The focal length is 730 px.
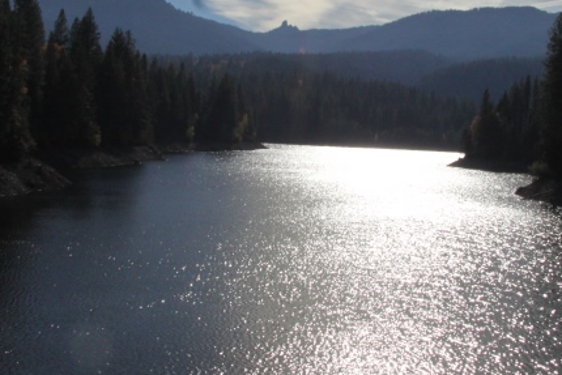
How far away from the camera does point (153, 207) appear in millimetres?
66909

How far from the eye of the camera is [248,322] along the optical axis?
103 feet

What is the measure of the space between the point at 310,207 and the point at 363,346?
43.4m

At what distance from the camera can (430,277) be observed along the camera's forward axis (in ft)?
135

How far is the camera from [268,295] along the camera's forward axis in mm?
36240

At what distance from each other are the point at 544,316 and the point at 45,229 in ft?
113

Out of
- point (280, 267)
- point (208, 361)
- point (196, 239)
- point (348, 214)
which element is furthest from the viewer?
point (348, 214)

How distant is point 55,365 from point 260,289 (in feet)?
44.6

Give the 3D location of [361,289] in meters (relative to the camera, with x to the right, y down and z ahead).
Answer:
(4.18, 5.21, 38.25)

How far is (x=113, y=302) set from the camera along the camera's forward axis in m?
33.9

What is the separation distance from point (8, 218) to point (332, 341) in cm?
3532

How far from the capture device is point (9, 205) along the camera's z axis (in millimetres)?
63340

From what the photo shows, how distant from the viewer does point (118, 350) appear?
2726cm

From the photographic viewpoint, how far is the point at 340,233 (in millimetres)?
56411

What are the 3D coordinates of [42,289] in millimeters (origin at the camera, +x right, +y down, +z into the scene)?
(-11471, 4828, 35807)

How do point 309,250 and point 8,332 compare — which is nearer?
point 8,332

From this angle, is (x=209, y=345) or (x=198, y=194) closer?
(x=209, y=345)

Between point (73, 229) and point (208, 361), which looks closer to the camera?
point (208, 361)

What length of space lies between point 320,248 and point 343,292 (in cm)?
1215

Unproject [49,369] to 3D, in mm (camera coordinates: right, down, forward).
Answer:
(-7824, 6070, 25338)

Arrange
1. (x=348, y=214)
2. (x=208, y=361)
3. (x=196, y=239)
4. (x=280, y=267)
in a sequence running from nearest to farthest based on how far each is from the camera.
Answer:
(x=208, y=361), (x=280, y=267), (x=196, y=239), (x=348, y=214)

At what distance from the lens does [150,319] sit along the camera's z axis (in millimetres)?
31315

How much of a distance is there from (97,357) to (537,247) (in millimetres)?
34020
